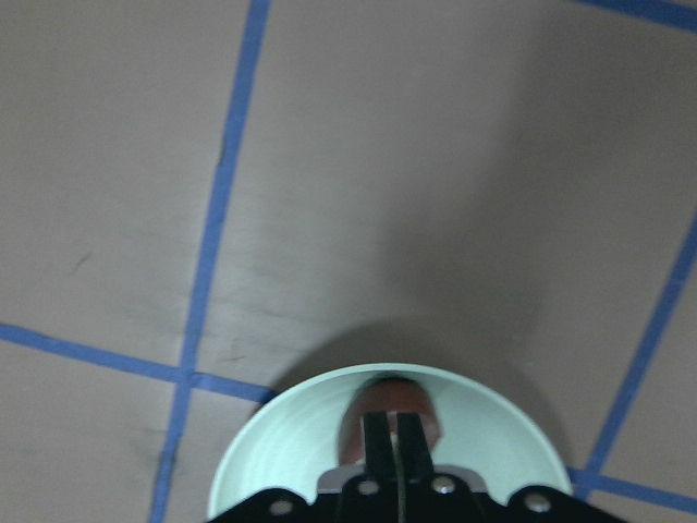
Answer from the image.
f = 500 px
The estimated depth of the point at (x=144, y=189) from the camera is 0.269 m.
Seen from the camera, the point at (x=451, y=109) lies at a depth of 0.257 m.
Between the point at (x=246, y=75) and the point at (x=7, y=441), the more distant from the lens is the point at (x=7, y=441).
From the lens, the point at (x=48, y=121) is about 0.263 m away.
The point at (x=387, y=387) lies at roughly 0.266 m from the camera.
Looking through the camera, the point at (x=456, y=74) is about 0.253 m away.
